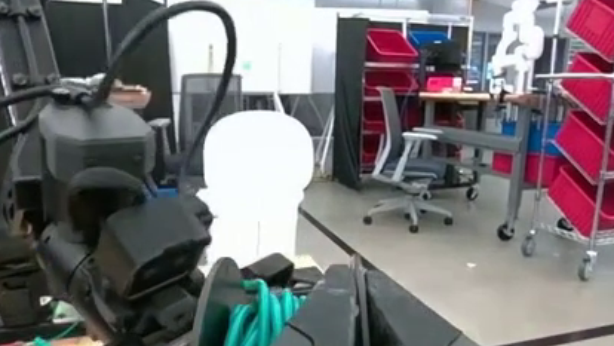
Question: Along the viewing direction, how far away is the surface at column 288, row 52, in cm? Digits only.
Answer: 484

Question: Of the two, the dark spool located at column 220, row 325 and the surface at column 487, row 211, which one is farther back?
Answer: surface at column 487, row 211

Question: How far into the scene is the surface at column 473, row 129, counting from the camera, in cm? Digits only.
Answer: 373

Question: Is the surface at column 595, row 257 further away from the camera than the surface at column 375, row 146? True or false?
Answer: false

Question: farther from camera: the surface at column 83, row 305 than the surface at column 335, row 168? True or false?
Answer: false

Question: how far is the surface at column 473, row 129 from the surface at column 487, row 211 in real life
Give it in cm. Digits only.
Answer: 72

